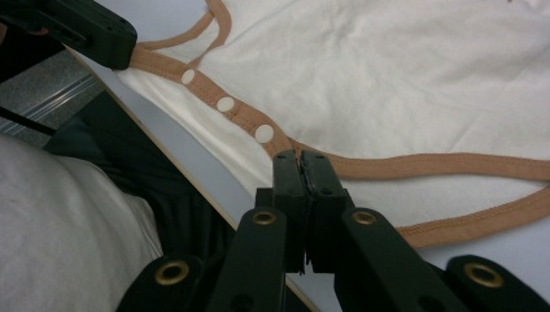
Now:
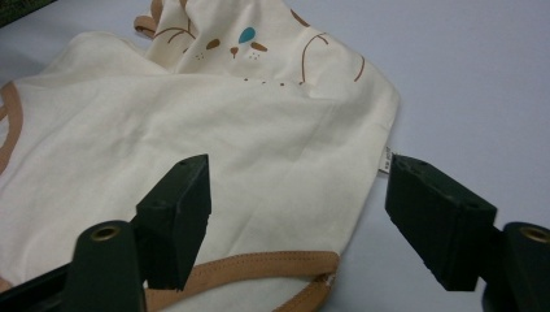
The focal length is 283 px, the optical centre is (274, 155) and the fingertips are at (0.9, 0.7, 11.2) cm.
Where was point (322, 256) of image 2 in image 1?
out of view
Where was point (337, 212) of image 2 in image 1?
out of view
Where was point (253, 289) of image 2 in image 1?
[481, 183]
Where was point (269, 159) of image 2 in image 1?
[481, 76]
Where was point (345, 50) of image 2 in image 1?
out of view
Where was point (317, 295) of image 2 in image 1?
out of view
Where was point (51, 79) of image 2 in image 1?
out of view
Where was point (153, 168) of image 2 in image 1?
[359, 66]
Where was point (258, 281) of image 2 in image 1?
[486, 177]
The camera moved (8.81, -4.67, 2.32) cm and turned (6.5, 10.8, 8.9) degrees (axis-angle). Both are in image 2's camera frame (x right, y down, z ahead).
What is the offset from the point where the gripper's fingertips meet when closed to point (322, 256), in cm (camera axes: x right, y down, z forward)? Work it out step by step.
Same point in image 1: out of view, so can't triangulate
Depth by eye ≈ 13.7 cm
Right of the camera = (x - centre x) * depth / focal length = (322 - 274) * 13.7 / 283 = 2.3 cm
Down from the camera = (y - centre y) * depth / focal length = (256 - 155) * 13.7 / 283 = 4.9 cm
Offset = (right, down, depth) - fingertips = (2.3, 4.9, 13.7) - (0.9, 0.7, 11.2) = (1.4, 4.2, 2.5) cm
Between the fingers? no
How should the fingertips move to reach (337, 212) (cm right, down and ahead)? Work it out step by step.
Same point in image 1: out of view, so can't triangulate
Depth by eye ≈ 15.7 cm
Right of the camera = (x - centre x) * depth / focal length = (337 - 274) * 15.7 / 283 = 3.5 cm
Down from the camera = (y - centre y) * depth / focal length = (212 - 155) * 15.7 / 283 = 3.2 cm
Offset = (right, down, depth) - fingertips = (3.5, 3.2, 15.7) - (0.9, 0.7, 11.2) = (2.6, 2.5, 4.5) cm
Between the fingers? no
